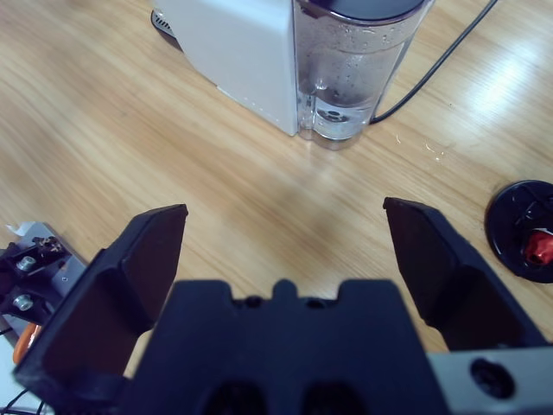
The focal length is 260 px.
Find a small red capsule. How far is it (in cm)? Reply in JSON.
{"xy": [541, 246], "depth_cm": 23.4}
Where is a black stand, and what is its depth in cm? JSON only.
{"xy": [515, 225], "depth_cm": 26.6}
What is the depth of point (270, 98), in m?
0.267
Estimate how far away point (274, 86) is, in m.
0.243
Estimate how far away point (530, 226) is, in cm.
26.0
